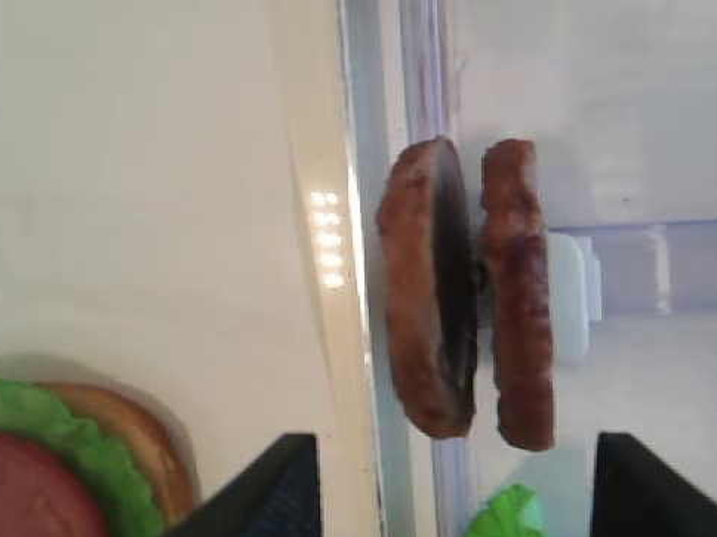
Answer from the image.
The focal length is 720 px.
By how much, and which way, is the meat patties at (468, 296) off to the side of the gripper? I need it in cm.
right: 0.4
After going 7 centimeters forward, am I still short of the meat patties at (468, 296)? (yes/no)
yes
